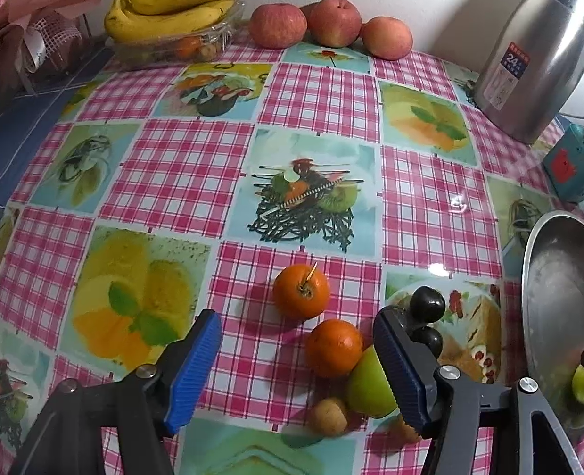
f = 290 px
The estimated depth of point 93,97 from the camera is 28.3 cm.
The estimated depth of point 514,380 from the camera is 16.6 cm.
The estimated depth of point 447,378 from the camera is 6.8 cm.
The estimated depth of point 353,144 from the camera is 25.6 cm.
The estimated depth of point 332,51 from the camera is 33.8 cm.
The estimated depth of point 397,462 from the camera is 14.3 cm.
